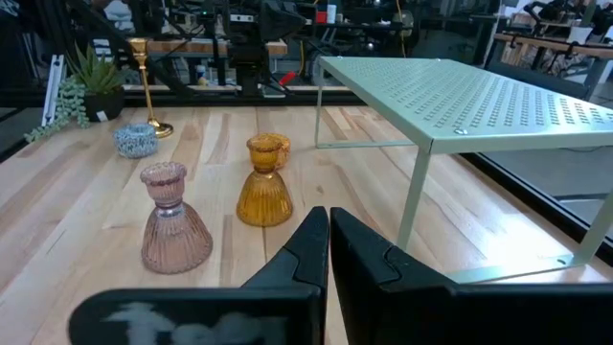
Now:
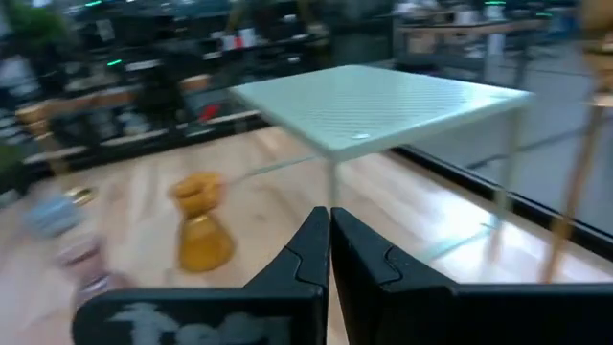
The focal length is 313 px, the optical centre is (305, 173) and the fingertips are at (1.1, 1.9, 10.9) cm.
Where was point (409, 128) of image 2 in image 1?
[516, 136]
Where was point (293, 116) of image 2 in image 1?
[385, 97]
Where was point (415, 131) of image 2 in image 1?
[520, 140]
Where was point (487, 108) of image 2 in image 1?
[602, 135]
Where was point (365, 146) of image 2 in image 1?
[463, 142]
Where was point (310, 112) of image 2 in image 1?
[403, 97]
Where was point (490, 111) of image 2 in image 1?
[604, 140]
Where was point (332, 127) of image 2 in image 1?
[427, 116]
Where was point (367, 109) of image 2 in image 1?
[465, 106]
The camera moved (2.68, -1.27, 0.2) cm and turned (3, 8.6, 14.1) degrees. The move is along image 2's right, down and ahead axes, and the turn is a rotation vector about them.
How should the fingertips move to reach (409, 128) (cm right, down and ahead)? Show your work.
In image 1: (516, 136)
Lens distortion: small
With the camera's turn undone = (516, 136) rotated by (-3, -8.6, -14.1) degrees = (441, 114)
Shift in x = 441 − 409 = 32 px
Pixels from centre = 441 − 305 = 136 px
Depth = (focal length × move right − pixels from centre × move ahead) ÷ shift = (313 × 2.68 − 136 × 0.2) ÷ 32 = (838.84 − 27.2) ÷ 32 = 811.64 ÷ 32 = 25.4 cm
Right of the camera = (x − centre x) × depth ÷ focal length = (409 − 305) × 25.4 ÷ 313 = 8.4 cm
Down from the camera = (y − centre y) × depth ÷ focal length = (128 − 173) × 25.4 ÷ 313 = -3.7 cm
From the fingertips = (right, down, depth) − fingertips = (8.4, -3.7, 25.4) − (1.1, 1.9, 10.9) = (7.3, -5.6, 14.5) cm
Would closing now pinch that exact spot? no
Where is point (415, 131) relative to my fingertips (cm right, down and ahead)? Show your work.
In image 1: (520, 140)
Lens distortion: small, but the point shifts too little to triangulate reliably
Depth ≈ 25.7 cm
Right of the camera = (x − centre x) × depth ÷ focal length = (415 − 305) × 25.7 ÷ 313 = 9.0 cm
Down from the camera = (y − centre y) × depth ÷ focal length = (131 − 173) × 25.7 ÷ 313 = -3.4 cm
From the fingertips = (right, down, depth) − fingertips = (9.0, -3.4, 25.7) − (1.1, 1.9, 10.9) = (7.9, -5.3, 14.8) cm
Would closing now pinch that exact spot? no
